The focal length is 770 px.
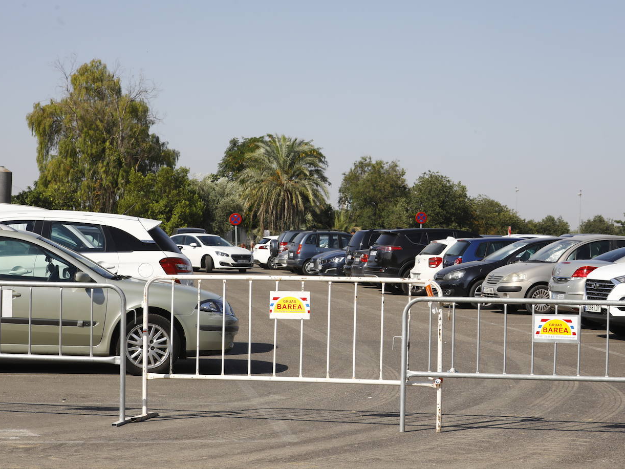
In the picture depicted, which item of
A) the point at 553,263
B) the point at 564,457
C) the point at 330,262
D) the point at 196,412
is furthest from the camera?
the point at 330,262

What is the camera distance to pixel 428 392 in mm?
8276

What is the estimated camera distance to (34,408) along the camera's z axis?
7.01 m

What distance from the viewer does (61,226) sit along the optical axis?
38.5 feet

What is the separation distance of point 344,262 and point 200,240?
323 inches

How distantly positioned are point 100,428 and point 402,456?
2490 mm

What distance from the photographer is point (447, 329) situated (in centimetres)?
1363

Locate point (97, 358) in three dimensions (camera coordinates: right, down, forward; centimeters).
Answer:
(-189, 109, 675)

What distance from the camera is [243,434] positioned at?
619cm

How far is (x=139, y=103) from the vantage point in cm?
5228

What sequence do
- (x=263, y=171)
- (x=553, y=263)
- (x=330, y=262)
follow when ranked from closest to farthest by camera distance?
(x=553, y=263), (x=330, y=262), (x=263, y=171)

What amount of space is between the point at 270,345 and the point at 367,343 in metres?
1.53

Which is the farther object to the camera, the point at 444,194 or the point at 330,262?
the point at 444,194

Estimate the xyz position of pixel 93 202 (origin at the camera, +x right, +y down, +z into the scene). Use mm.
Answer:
(-14359, -2096, 50416)

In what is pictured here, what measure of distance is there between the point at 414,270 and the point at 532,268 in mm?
4610

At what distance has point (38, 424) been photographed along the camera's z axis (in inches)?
253

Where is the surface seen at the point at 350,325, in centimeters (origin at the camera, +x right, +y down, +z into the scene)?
(71, 167, 1424)

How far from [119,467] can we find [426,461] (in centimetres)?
215

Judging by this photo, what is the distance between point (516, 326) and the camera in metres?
14.4

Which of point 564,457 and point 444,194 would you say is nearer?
point 564,457

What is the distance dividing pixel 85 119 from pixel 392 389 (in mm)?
46064

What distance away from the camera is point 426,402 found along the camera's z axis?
305 inches

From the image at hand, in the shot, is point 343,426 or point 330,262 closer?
point 343,426
